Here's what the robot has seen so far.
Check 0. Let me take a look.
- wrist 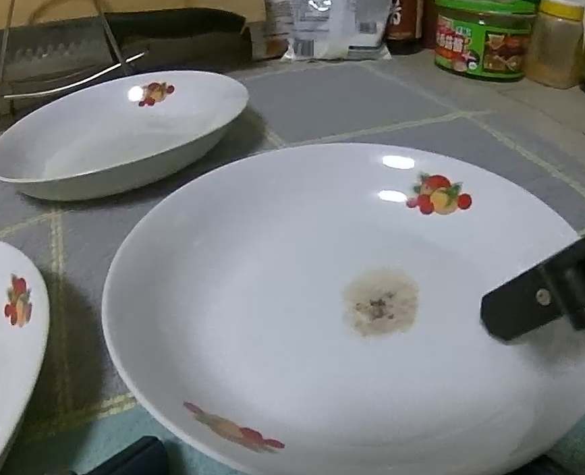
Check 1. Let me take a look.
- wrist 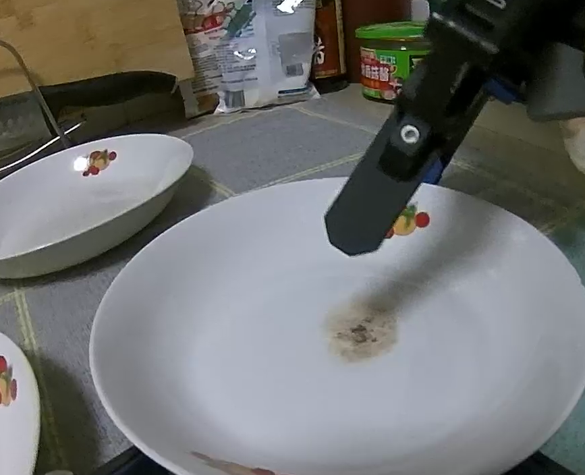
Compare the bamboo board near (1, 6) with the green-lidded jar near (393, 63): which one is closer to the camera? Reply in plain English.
Closer: the bamboo board
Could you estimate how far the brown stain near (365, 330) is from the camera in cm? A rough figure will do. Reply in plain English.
The camera is 19 cm from the brown stain near (365, 330).
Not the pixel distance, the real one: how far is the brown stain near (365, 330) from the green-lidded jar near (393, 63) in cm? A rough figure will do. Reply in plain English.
Somewhere around 36 cm.
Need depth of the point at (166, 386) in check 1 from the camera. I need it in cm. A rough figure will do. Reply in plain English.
17 cm or so.
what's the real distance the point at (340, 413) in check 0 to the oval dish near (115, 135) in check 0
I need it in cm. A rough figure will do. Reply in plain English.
Approximately 29 cm.
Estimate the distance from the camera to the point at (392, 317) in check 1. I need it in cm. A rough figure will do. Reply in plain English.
The camera is 20 cm from the point at (392, 317) in check 1.
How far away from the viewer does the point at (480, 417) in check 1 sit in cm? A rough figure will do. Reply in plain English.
Its depth is about 15 cm.
